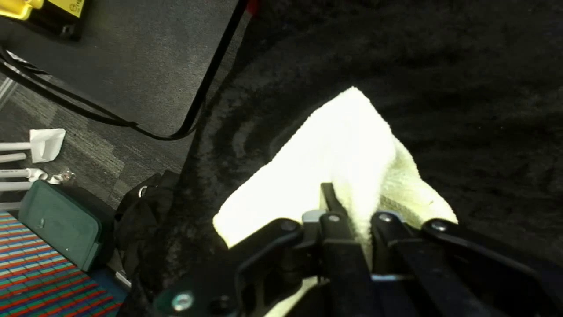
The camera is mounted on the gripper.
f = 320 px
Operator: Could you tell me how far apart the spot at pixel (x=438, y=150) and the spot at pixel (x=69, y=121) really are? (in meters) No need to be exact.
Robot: 1.66 meters
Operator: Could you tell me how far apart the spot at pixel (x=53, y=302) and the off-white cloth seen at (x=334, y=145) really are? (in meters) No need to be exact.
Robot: 1.14 meters
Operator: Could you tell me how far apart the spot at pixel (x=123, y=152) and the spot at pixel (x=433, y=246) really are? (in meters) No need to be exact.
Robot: 1.45 meters
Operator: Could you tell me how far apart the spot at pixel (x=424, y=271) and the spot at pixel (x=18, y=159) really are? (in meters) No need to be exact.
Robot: 1.84 meters
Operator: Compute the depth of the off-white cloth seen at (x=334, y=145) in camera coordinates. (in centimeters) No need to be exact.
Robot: 17 centimeters
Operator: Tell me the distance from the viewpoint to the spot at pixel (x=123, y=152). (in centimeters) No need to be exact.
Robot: 136 centimeters
